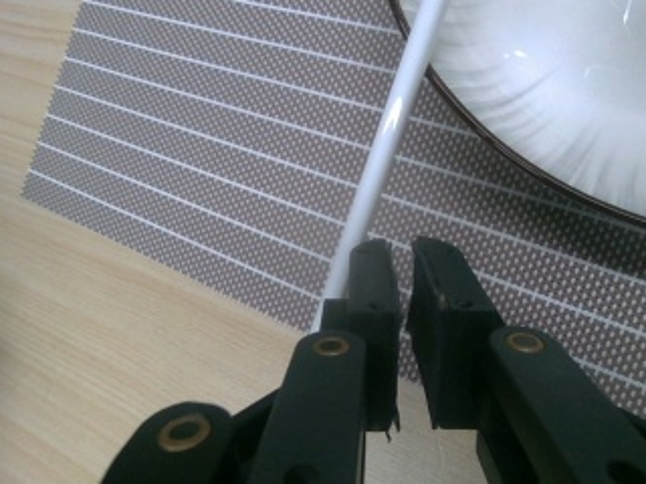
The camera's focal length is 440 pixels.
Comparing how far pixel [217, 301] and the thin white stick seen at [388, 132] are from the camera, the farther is pixel [217, 301].
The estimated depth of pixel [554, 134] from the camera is 10.4 cm.
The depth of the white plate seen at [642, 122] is 10.3 cm.
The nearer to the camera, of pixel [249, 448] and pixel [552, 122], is pixel [249, 448].
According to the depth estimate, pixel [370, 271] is 8.5 cm from the camera.
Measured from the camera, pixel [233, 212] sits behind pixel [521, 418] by 10.5 cm.
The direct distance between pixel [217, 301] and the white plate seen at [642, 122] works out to 14.1 cm.
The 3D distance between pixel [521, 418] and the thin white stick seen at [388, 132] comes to 6.5 cm.
